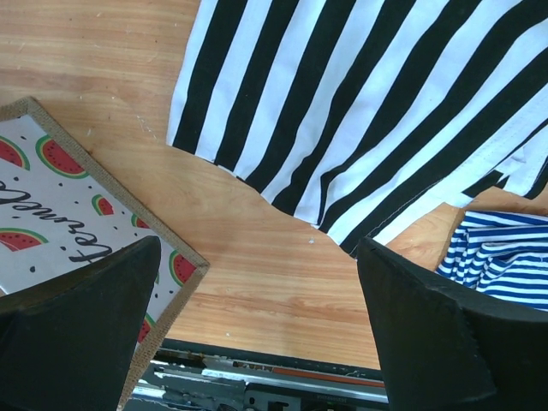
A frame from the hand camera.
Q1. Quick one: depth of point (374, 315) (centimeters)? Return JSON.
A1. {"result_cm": 12.6}

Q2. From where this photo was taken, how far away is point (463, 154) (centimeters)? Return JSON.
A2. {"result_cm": 25.9}

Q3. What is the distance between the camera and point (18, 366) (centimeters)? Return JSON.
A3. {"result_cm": 6.8}

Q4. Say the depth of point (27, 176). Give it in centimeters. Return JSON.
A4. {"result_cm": 25.3}

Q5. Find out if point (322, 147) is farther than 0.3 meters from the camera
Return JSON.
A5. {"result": false}

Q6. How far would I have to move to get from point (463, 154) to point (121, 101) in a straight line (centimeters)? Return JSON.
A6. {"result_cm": 28.4}

